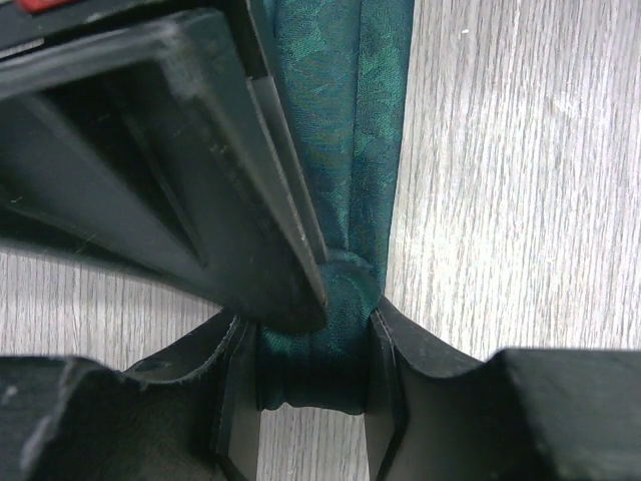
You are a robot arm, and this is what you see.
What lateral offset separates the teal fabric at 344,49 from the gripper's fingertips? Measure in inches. 0.4 inches to the right.
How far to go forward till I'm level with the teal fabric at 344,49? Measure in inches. About 1.6 inches.
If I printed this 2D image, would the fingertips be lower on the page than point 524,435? No.
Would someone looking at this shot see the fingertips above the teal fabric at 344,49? No.
